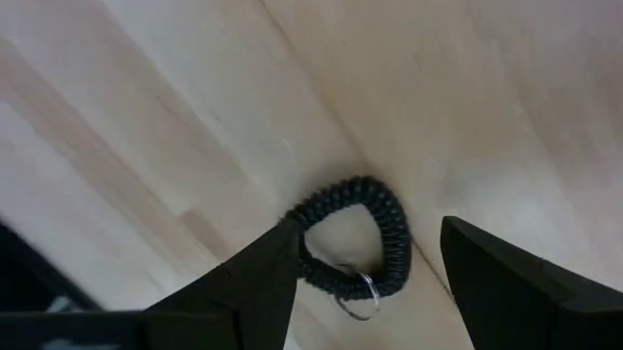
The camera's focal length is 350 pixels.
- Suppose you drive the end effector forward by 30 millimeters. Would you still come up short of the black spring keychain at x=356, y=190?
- No
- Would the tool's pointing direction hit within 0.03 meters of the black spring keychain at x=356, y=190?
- Yes
